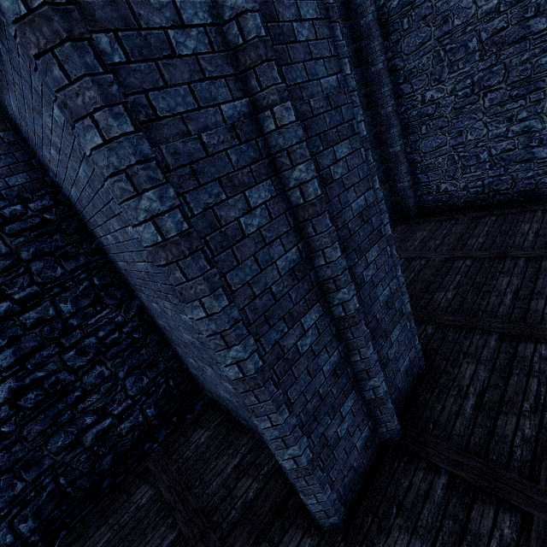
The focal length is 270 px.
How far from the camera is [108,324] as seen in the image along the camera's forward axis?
6.10 meters

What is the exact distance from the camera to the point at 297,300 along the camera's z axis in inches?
119

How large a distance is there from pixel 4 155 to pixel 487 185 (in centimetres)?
1395

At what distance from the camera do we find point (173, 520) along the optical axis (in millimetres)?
4648

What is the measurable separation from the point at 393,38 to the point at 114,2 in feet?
37.5

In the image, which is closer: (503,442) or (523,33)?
(503,442)

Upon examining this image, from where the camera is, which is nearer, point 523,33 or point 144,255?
point 144,255

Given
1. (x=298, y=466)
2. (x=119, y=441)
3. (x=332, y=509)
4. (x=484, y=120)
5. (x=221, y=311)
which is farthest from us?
(x=484, y=120)

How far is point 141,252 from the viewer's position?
3.96 metres

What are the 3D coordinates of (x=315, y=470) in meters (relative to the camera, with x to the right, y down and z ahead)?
(0.52, 2.40, 3.33)

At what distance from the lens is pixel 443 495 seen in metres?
3.59

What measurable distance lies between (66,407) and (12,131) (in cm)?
554

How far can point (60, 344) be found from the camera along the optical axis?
5.54 meters

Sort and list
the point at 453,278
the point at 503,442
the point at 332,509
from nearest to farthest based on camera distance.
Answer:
the point at 332,509
the point at 503,442
the point at 453,278

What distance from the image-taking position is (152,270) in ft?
13.4

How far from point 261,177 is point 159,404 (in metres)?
6.40

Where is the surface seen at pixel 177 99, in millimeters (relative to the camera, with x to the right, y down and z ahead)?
(-745, -1348, 2119)

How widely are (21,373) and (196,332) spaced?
12.2 ft

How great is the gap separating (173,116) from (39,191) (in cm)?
533

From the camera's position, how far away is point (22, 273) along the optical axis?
207 inches

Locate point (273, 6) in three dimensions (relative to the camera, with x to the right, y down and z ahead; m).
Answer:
(0.00, -2.62, 2.69)

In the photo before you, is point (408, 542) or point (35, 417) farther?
point (35, 417)

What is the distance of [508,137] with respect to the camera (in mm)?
9000
